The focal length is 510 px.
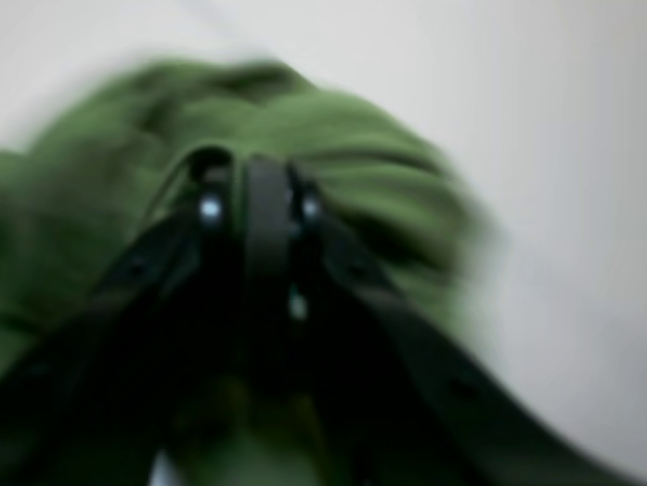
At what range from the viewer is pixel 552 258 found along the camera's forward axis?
0.736 ft

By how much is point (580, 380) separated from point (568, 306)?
0.097 ft

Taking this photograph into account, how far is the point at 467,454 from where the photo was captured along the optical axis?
0.185 feet

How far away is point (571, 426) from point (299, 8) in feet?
0.81

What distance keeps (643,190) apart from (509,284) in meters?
0.09

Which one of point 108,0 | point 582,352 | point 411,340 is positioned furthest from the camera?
point 108,0

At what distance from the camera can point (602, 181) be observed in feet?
0.82

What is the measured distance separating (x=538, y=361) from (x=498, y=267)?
0.04 metres

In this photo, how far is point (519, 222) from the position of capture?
232mm

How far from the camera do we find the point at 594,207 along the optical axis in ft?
0.80

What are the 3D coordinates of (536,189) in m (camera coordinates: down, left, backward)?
(-0.025, -0.094, -0.244)

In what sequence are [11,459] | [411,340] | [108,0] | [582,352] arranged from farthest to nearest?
[108,0] > [582,352] > [411,340] > [11,459]

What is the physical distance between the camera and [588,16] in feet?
1.05

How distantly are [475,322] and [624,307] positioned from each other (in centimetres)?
6.0

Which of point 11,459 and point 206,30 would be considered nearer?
point 11,459

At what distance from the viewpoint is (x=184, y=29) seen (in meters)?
0.27

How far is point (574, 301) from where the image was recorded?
0.21 metres

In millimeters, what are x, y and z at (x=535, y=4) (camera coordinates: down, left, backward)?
(-145, -126, -321)

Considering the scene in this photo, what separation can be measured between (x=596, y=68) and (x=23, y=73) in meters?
0.30

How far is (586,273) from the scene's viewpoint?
222 millimetres

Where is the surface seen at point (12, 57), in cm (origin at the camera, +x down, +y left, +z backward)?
(-9.8, 16.3, -24.1)

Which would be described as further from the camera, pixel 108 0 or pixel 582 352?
pixel 108 0
